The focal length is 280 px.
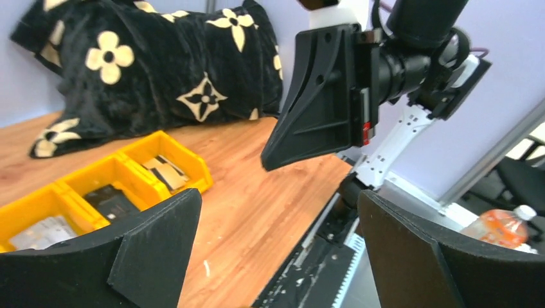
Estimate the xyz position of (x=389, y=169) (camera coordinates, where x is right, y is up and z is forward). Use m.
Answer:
(0.240, -0.026, 0.596)

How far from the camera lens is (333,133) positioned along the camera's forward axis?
241 mm

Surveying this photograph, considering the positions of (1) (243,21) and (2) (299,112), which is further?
(1) (243,21)

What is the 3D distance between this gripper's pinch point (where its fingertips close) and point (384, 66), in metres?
0.164

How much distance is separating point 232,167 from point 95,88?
373 mm

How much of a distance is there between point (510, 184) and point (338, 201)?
6.214ft

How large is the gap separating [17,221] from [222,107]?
50.6cm

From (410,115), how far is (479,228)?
0.376 metres

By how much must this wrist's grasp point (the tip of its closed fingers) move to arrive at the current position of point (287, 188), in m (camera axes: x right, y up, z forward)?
(0.028, -0.067, 0.606)

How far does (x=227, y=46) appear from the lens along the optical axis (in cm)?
76.9

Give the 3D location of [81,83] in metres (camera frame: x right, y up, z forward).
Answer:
(-0.459, 0.172, 0.643)

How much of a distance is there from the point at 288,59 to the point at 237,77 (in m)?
0.240

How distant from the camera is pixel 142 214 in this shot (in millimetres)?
102

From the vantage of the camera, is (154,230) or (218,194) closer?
(154,230)

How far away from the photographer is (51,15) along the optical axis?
0.585 metres

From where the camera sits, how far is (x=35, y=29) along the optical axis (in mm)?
585

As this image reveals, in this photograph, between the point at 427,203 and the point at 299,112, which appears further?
the point at 427,203

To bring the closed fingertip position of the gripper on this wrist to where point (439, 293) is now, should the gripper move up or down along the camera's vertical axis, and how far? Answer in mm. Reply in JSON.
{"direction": "down", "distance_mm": 17}

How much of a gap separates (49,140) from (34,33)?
233mm

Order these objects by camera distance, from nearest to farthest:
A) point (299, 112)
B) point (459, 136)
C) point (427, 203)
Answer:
point (299, 112), point (459, 136), point (427, 203)

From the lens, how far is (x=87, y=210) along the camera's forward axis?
0.477m

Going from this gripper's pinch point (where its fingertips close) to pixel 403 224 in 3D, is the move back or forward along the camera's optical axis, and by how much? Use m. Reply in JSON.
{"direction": "back", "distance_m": 0.056}

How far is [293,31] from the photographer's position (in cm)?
89.1

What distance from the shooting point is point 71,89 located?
67.3 centimetres

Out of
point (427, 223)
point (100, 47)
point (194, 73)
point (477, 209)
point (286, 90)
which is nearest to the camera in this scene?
point (427, 223)

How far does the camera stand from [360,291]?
1.944ft

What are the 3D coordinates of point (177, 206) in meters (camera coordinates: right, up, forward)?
(-0.042, -0.021, 0.116)
